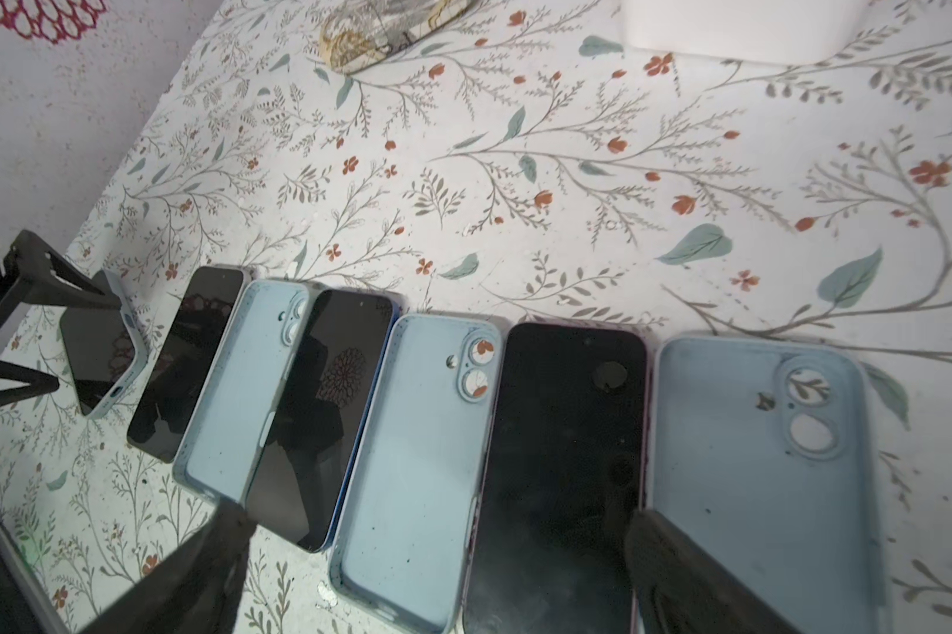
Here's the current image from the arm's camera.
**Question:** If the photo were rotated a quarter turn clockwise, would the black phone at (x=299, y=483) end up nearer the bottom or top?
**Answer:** top

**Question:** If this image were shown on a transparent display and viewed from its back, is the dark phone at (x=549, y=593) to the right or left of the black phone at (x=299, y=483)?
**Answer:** left

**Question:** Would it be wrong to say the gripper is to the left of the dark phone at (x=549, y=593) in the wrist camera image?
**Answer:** no

